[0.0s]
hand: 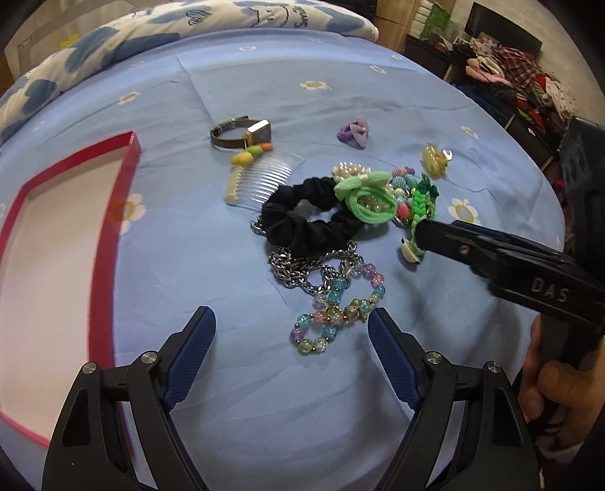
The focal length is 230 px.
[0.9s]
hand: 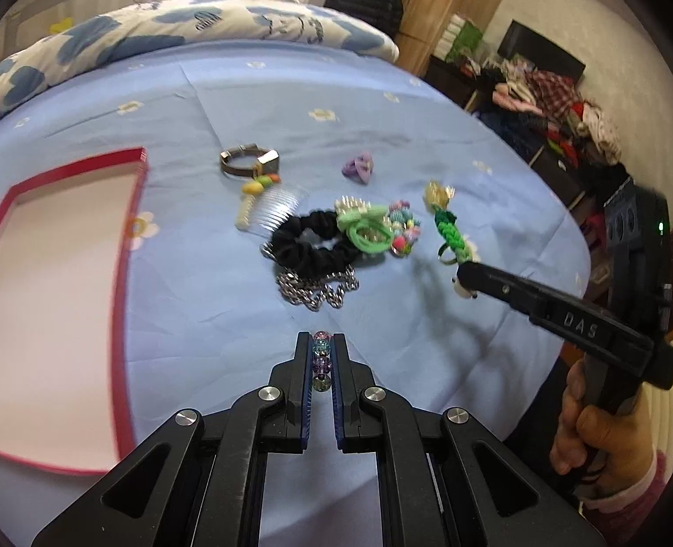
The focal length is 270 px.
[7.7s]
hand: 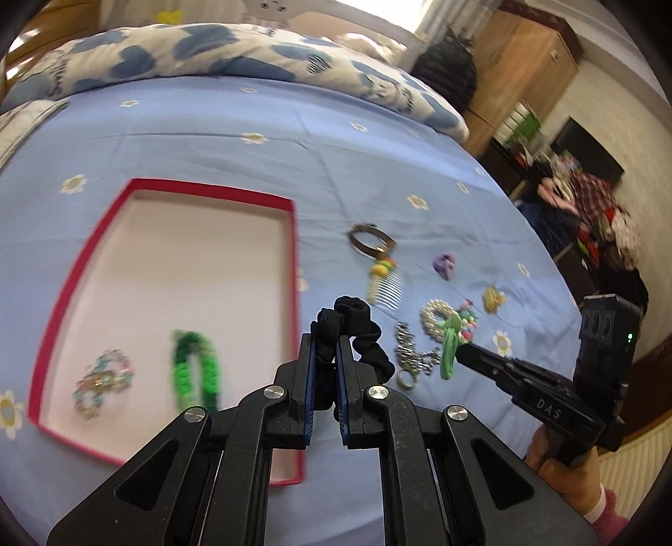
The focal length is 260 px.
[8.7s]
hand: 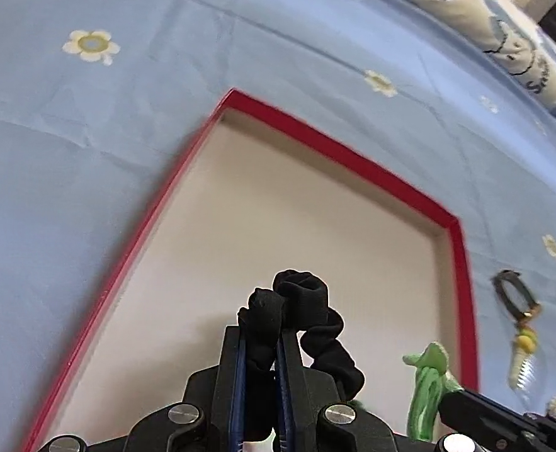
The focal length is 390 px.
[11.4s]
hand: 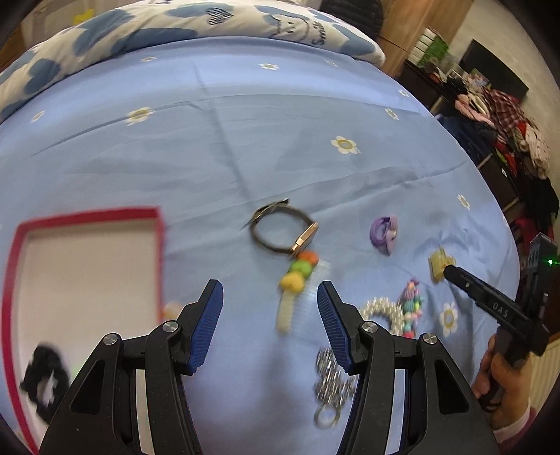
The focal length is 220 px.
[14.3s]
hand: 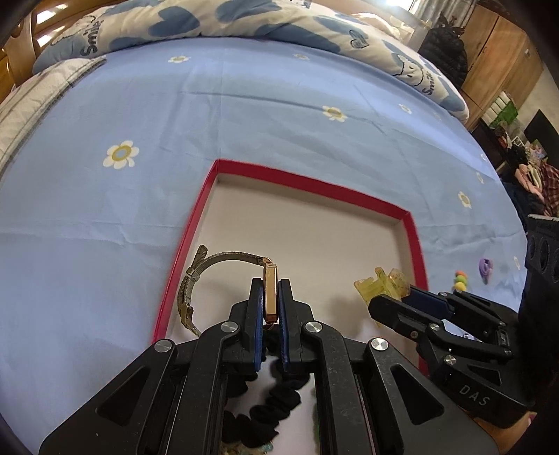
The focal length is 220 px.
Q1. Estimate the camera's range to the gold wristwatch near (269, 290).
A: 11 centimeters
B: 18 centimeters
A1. A

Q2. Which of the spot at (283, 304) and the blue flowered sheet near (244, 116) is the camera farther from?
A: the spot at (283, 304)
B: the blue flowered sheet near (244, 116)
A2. B

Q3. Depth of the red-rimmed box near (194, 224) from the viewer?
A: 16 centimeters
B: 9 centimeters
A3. A

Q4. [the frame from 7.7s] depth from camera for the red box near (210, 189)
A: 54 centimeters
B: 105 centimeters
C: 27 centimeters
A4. C

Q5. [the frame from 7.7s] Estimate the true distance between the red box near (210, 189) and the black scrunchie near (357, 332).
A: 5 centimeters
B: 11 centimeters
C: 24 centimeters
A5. C

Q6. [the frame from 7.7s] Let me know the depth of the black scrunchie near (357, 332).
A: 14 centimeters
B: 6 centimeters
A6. A

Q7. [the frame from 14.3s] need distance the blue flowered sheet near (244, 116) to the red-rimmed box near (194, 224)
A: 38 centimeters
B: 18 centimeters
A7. B

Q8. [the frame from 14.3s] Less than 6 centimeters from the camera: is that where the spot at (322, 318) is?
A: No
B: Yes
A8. A

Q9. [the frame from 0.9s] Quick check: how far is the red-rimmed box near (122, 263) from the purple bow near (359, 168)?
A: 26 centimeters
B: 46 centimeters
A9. A

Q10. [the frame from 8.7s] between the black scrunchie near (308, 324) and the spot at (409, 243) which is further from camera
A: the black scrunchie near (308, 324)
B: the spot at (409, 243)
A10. B

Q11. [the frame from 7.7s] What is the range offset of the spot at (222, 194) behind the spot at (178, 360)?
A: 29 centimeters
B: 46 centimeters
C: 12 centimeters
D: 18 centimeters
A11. C

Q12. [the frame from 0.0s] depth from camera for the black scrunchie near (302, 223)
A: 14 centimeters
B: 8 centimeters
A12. A

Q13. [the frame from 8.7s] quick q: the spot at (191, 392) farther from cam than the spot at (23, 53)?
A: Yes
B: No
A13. B

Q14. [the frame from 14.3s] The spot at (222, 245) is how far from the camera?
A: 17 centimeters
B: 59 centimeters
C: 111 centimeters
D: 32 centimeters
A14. A

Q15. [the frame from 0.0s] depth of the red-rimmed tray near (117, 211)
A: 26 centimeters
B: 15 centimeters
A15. B

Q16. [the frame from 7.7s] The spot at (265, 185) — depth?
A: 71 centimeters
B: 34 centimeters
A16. B

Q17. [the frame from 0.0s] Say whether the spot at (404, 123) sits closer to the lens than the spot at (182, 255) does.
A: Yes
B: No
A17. B

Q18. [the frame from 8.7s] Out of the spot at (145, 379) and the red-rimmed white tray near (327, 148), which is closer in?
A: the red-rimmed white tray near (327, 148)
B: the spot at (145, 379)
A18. B

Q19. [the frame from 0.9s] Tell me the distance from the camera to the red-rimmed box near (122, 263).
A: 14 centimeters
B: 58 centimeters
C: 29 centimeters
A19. A

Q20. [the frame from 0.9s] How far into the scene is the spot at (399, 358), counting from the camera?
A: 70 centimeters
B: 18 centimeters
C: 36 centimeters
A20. B

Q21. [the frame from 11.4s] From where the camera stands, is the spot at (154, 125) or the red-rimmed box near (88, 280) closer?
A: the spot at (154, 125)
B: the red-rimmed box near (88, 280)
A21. B

